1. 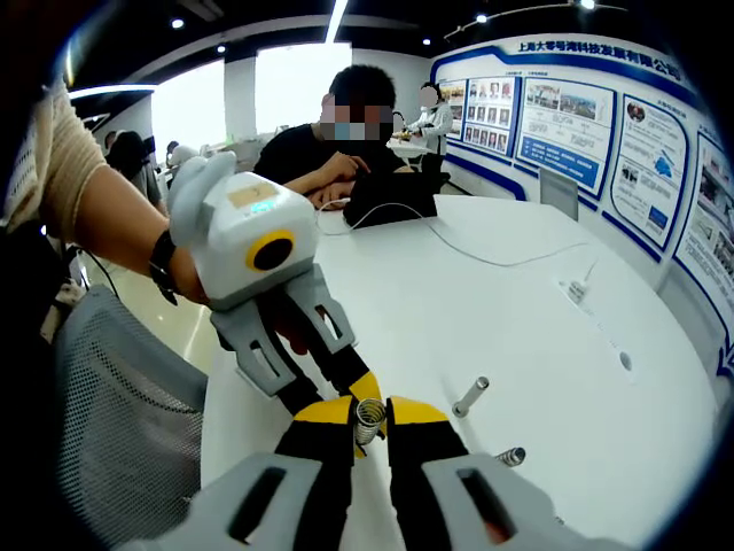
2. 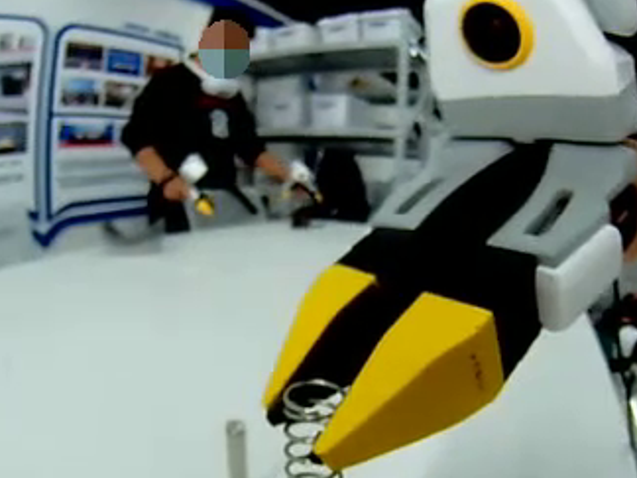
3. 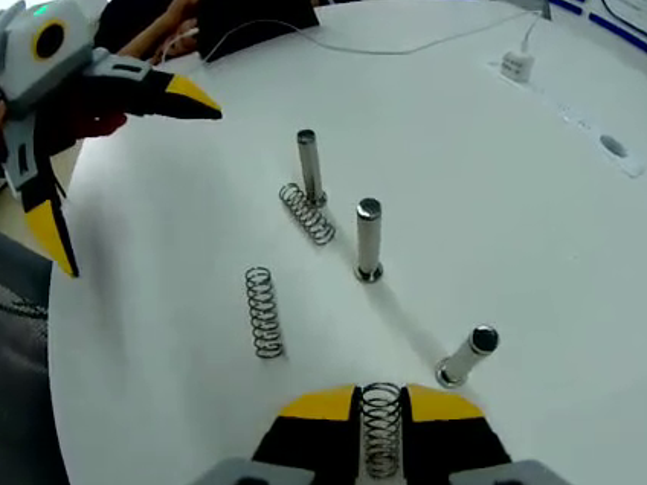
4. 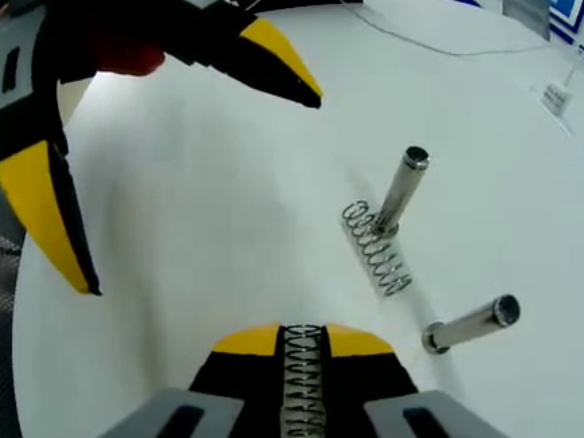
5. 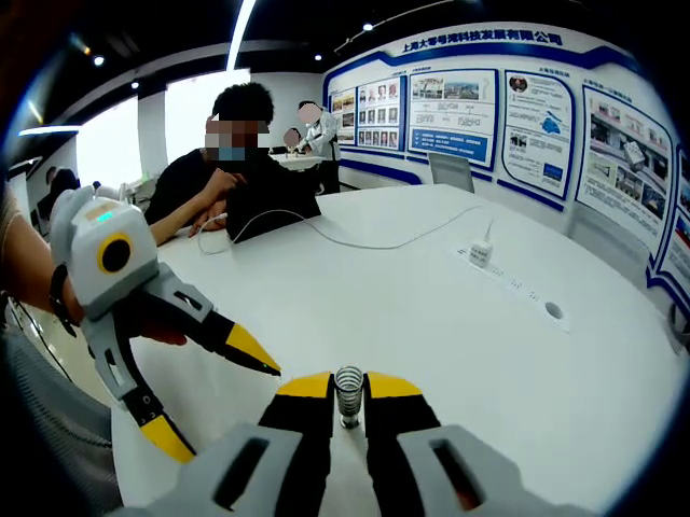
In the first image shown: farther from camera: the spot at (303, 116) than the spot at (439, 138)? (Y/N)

Y

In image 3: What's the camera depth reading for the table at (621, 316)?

0.14 metres

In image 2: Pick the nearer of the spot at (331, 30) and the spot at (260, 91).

The spot at (331, 30)

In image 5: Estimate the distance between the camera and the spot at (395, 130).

2.59 metres

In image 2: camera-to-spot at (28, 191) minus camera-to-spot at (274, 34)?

-0.82 metres

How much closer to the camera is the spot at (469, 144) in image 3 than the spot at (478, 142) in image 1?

2.46 metres

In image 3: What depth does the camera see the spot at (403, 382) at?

0.15 metres

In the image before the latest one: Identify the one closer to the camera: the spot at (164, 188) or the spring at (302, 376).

The spring at (302, 376)

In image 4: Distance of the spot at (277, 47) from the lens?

0.10 metres

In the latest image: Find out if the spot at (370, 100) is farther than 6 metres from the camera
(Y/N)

N

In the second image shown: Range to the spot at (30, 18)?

1.59 metres

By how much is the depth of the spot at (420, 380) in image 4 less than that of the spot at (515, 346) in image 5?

0.10 metres

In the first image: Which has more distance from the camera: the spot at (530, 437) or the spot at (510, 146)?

The spot at (510, 146)

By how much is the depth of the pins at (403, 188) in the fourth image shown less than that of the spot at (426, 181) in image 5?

2.36 metres

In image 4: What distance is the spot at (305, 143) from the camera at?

0.19 metres

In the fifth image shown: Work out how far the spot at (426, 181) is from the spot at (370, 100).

1.61 metres

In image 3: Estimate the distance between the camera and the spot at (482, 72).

0.35 metres

